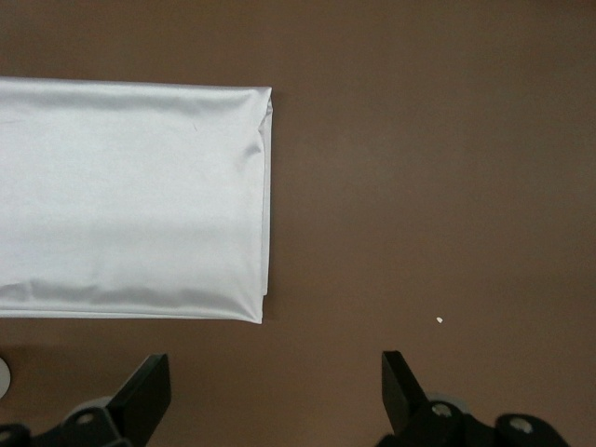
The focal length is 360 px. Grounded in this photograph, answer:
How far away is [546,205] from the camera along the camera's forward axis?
0.568 m

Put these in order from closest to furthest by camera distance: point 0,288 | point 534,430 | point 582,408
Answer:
point 534,430 < point 0,288 < point 582,408

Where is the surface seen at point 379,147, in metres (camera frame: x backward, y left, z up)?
(-0.549, -0.121, 0.118)

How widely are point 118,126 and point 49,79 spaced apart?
0.117 meters

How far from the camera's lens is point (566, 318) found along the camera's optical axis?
1.922ft

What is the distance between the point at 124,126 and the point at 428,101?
45.6cm

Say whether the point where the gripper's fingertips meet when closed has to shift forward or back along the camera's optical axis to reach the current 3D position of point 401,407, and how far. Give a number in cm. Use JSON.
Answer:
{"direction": "back", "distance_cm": 4.4}

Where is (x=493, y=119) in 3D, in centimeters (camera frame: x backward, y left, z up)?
(-55.3, -29.8, 16.3)

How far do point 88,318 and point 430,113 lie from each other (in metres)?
0.607

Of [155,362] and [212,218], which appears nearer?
[155,362]

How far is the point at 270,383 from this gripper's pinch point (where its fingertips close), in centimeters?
45.5

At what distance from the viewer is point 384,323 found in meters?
0.573

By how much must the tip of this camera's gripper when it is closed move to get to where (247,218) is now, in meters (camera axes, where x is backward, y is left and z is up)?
(-0.378, 0.069, 0.070)

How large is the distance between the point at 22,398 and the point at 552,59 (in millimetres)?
974

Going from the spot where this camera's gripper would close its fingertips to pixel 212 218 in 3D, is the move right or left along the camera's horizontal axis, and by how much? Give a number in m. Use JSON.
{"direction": "left", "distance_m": 0.120}

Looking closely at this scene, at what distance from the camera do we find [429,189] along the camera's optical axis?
0.558 metres

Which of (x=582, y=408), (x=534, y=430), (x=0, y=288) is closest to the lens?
(x=534, y=430)

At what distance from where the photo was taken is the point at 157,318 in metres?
0.555

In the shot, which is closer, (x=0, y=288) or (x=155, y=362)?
(x=155, y=362)

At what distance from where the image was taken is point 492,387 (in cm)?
59.1

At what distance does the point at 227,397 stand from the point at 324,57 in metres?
0.548

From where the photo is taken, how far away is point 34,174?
526 millimetres

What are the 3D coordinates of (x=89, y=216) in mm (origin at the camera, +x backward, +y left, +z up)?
(-535, 314, 13)

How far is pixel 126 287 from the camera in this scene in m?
0.541

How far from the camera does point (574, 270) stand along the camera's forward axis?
57.9cm

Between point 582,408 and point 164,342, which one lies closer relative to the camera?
point 164,342

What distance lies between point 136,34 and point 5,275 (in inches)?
15.97
